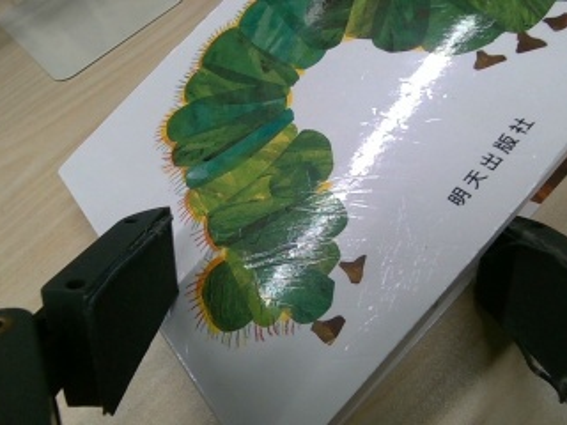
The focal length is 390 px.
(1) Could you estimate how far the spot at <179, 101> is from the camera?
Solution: That's 12.5 cm.
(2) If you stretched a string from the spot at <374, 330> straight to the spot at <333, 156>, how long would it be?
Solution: About 4.0 cm.
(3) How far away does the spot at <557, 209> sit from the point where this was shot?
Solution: I'd say 11.0 cm.
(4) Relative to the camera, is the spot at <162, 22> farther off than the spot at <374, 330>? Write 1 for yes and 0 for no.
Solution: 1
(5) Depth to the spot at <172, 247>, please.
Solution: Close to 8.8 cm.
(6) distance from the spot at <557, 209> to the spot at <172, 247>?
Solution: It's about 10.8 cm.
